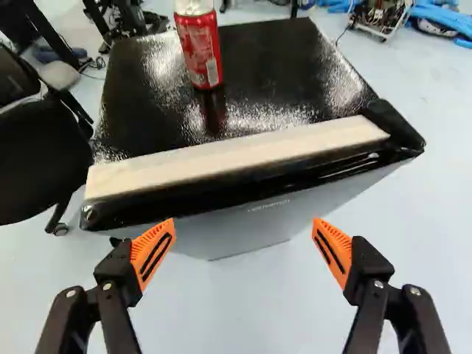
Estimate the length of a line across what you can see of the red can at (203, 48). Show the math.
Real size ≈ 5.3 cm
Edge pixels: (183, 51), (219, 46)
Size in pixels = sqrt((219 - 183)^2 + (51 - 46)^2) = 36 px
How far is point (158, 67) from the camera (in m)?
0.332
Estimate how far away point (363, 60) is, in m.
1.751
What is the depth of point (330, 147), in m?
0.253
